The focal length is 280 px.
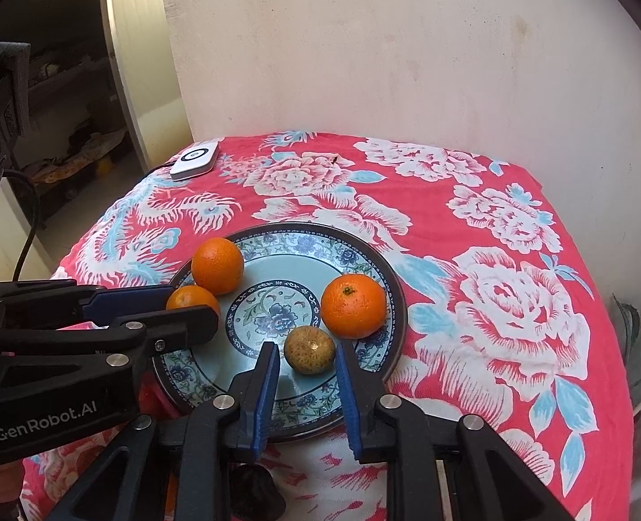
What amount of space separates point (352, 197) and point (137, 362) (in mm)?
224

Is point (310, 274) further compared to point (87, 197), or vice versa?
point (87, 197)

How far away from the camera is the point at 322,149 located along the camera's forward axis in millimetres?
347

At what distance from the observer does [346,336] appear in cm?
13.3

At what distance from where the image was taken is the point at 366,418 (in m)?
0.071

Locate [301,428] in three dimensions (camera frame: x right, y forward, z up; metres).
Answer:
(-0.008, 0.102, -0.071)

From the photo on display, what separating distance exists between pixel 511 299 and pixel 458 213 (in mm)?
103

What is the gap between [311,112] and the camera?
367mm

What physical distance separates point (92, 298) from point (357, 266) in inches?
6.17

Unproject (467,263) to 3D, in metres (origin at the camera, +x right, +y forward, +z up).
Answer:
(0.109, 0.185, -0.001)

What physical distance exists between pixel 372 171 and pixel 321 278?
17.4cm

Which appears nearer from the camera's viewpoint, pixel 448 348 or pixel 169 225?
pixel 448 348

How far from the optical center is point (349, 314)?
0.127 metres

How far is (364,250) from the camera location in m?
0.178

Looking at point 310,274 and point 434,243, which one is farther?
point 434,243

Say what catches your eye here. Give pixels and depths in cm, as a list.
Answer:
- small brown speckled fruit (310, 350): 11.8 cm
- blue-patterned plate (381, 264): 16.7 cm

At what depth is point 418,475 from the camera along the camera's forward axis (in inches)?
1.80

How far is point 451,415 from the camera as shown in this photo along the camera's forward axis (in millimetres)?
109
